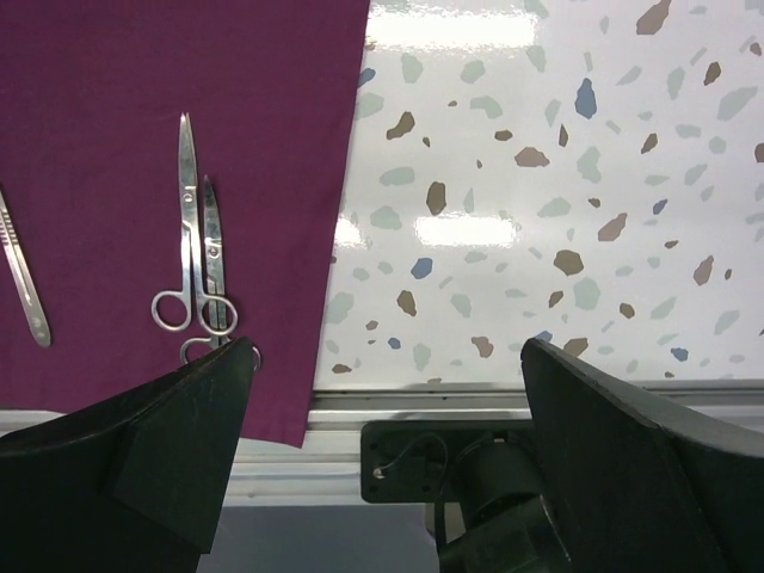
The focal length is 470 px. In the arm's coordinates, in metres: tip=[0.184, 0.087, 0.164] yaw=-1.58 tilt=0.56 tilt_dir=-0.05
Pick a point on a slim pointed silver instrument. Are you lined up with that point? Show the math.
Slim pointed silver instrument: pixel (25, 285)
Spot straight below the gripper: (383, 244)
Offset right in the picture ≈ -0.227 m
Offset up in the picture ≈ -0.025 m
Picture right, in the arm's axes = (cos(yaw), sin(yaw)) = (cos(-1.58), sin(-1.58)) = (-0.009, -1.000)
Picture up, in the arm's axes = (-sin(yaw), cos(yaw)) = (1.000, -0.009)
Move = offset right · picture right + offset up · picture up = -0.227 · (-0.009, -1.000) + (-0.025) · (1.000, -0.009) = (-0.023, 0.227) m
Goal = tip + move = (0.184, 0.087) + (-0.023, 0.227) = (0.161, 0.314) m
Length of the move = √((-0.023)² + 0.227²) = 0.228 m
Lined up (within 0.02 m)? 0.228 ≥ 0.02, so no
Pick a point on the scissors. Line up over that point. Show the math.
Scissors: pixel (210, 299)
Spot straight below the gripper: (383, 244)
Offset right in the picture ≈ -0.111 m
Offset up in the picture ≈ -0.034 m
Picture right, in the arm's axes = (cos(yaw), sin(yaw)) = (cos(-1.58), sin(-1.58)) = (-0.009, -1.000)
Picture up, in the arm's axes = (-sin(yaw), cos(yaw)) = (1.000, -0.009)
Move = offset right · picture right + offset up · picture up = -0.111 · (-0.009, -1.000) + (-0.034) · (1.000, -0.009) = (-0.033, 0.111) m
Goal = tip + move = (0.184, 0.087) + (-0.033, 0.111) = (0.151, 0.198) m
Length of the move = √((-0.033)² + 0.111²) = 0.116 m
Lined up already (within 0.02 m)? 0.116 ≥ 0.02, so no
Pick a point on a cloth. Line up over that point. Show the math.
Cloth: pixel (102, 76)
Spot straight below the gripper: (383, 244)
Offset right in the picture ≈ -0.155 m
Offset up in the picture ≈ 0.097 m
Picture right, in the arm's axes = (cos(yaw), sin(yaw)) = (cos(-1.58), sin(-1.58)) = (-0.009, -1.000)
Picture up, in the arm's axes = (-sin(yaw), cos(yaw)) = (1.000, -0.009)
Move = offset right · picture right + offset up · picture up = -0.155 · (-0.009, -1.000) + 0.097 · (1.000, -0.009) = (0.098, 0.154) m
Goal = tip + move = (0.184, 0.087) + (0.098, 0.154) = (0.282, 0.241) m
Length of the move = √(0.098² + 0.154²) = 0.183 m
Lined up already (within 0.02 m)? 0.183 ≥ 0.02, so no
